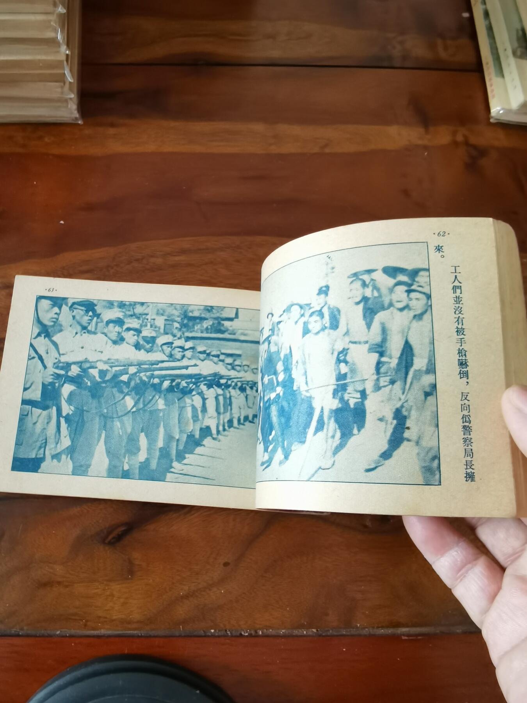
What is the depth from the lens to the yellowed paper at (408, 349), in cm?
20.2
